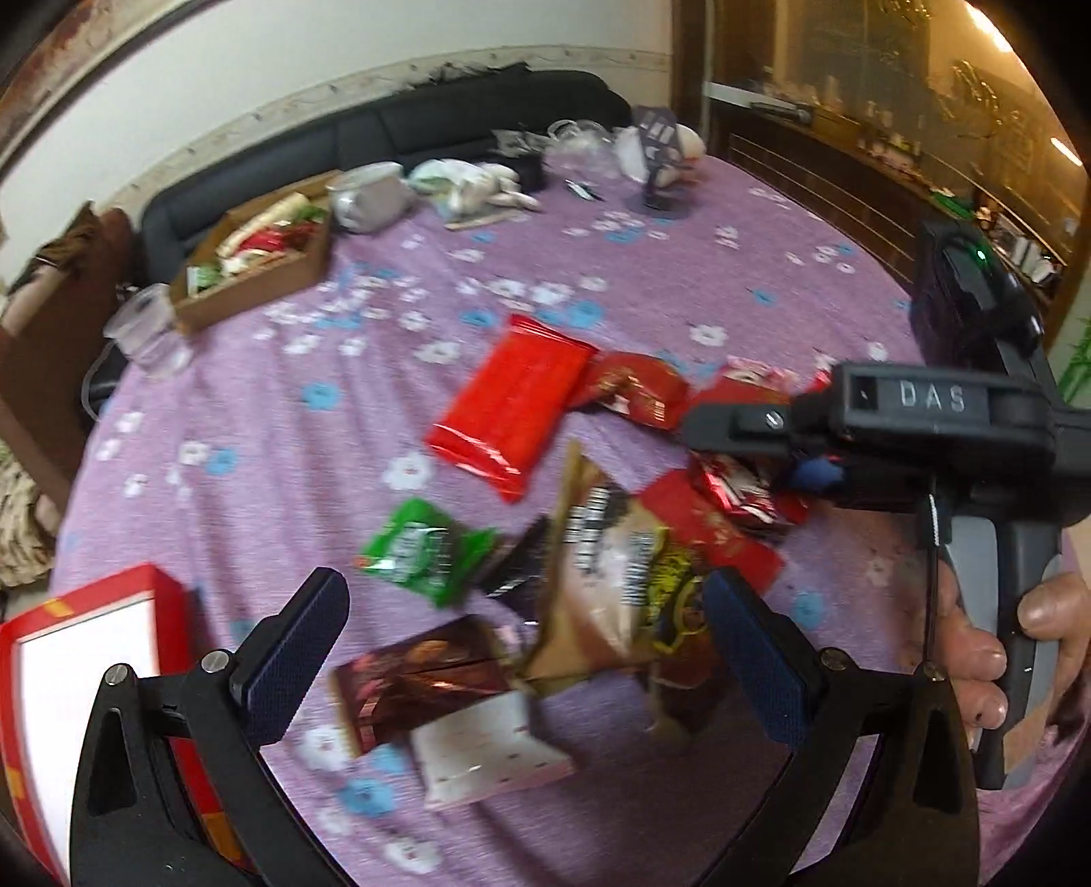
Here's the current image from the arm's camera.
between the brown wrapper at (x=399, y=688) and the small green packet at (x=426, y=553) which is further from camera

The small green packet.

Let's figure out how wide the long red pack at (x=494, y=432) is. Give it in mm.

51 mm.

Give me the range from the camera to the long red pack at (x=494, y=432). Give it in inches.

8.1 in.

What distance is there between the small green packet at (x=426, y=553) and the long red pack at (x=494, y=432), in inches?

2.7 in.

